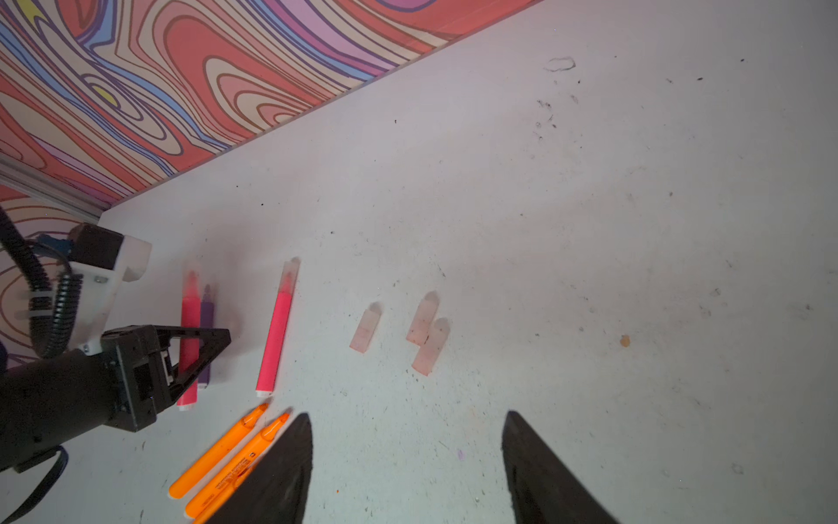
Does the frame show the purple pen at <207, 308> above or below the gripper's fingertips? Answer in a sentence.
In the frame, the purple pen at <207, 308> is above the gripper's fingertips.
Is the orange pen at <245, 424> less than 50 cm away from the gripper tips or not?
Yes
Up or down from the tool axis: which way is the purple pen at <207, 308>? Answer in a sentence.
In the gripper frame, the vertical direction toward the purple pen at <207, 308> is down.
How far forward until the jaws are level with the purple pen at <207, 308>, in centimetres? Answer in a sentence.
To be level with the purple pen at <207, 308>, the gripper must still advance 24.1 cm.
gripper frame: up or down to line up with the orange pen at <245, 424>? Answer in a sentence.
To aim directly at the orange pen at <245, 424>, the end effector must shift, in its own frame, down.
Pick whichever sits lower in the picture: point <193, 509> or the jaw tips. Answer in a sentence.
In the picture, point <193, 509> appears lower than the jaw tips.
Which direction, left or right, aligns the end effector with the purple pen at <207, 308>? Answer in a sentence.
Measured against the claw, the purple pen at <207, 308> lies left.
